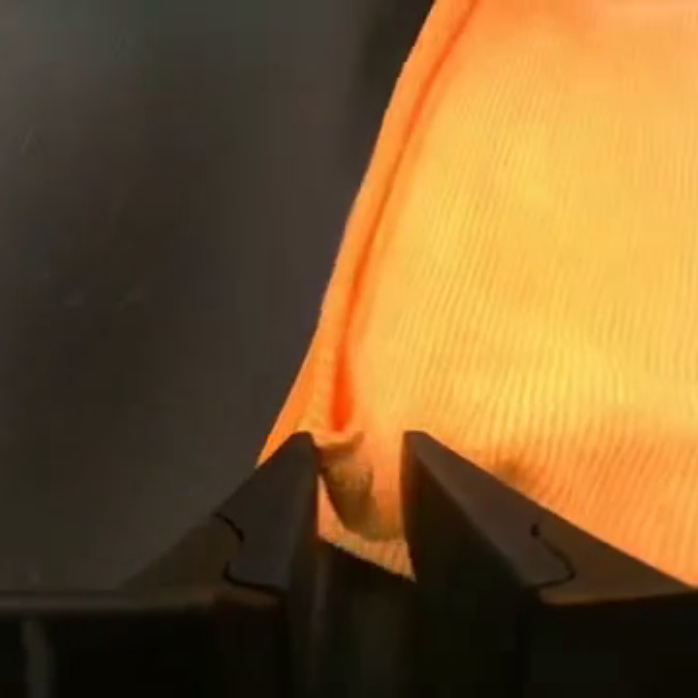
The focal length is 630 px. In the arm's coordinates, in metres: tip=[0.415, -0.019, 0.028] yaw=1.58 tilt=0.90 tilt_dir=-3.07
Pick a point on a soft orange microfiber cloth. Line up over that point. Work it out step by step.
Soft orange microfiber cloth: at (623, 297)
Going straight down, the gripper lands at: (362, 501)
Error right in the image ≈ 0.060 m
Error up in the image ≈ 0.043 m
Image right, in the arm's axes = (cos(yaw), sin(yaw)) = (cos(1.58), sin(1.58)) = (-0.009, 1.000)
Image up, in the arm's axes = (-sin(yaw), cos(yaw)) = (-1.000, -0.009)
Move = error right × image right + error up × image up = 0.060 × (-0.009, 1.000) + 0.043 × (-1.000, -0.009) = (-0.044, 0.060) m
New position = tip + move = (0.415, -0.019) + (-0.044, 0.060) = (0.371, 0.041) m
Distance to move = √((-0.044)² + 0.060²) = 0.074 m
Already lined up (within 0.02 m)? 0.074 ≥ 0.02, so no
